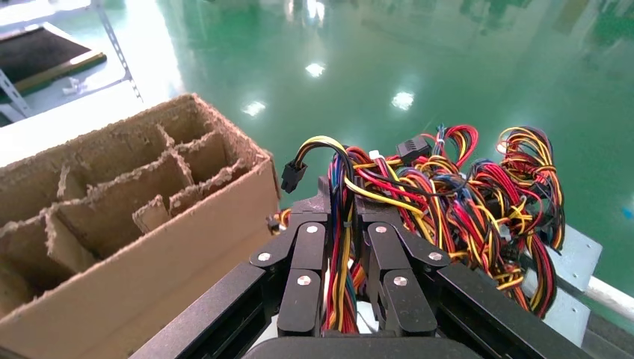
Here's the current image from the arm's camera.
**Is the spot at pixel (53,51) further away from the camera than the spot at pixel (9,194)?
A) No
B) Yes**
B

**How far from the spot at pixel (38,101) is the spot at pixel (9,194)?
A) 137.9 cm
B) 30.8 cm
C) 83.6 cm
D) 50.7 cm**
A

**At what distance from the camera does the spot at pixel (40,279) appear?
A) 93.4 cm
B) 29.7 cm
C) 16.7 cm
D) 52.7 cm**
D

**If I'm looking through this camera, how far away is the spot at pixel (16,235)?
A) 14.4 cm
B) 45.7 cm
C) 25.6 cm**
B

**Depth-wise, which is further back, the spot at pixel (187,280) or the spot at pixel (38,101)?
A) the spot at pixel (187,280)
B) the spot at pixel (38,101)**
B

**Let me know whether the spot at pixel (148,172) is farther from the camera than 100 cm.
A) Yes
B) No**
B

